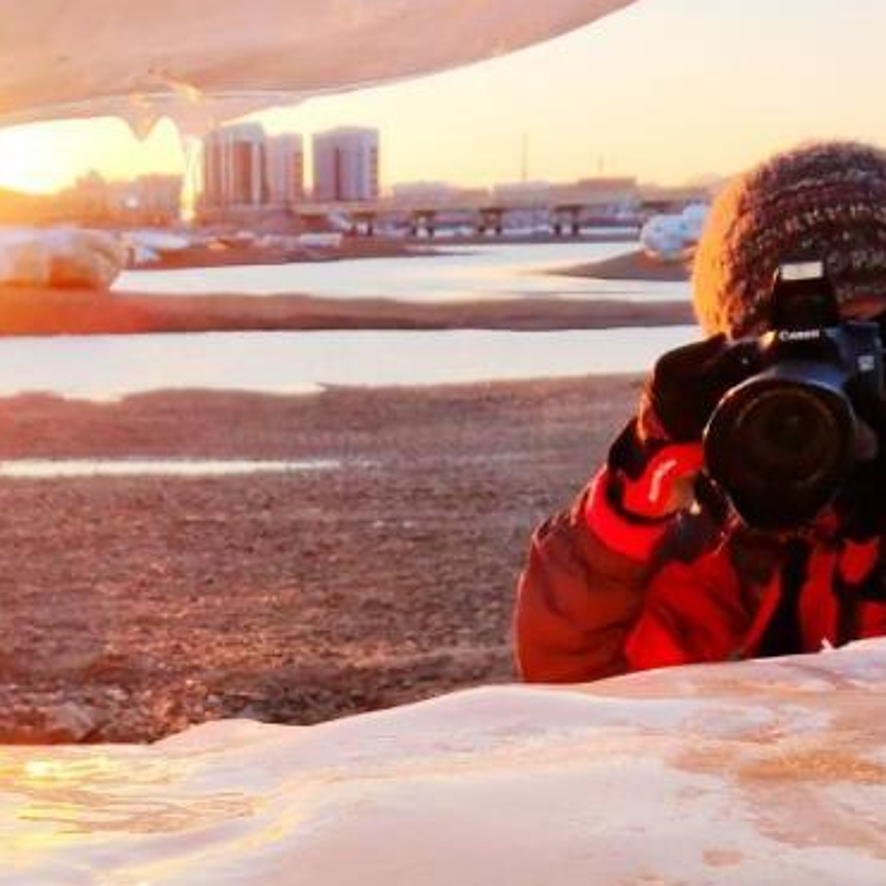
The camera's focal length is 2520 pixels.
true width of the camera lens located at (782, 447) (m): 0.10
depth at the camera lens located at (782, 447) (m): 1.70
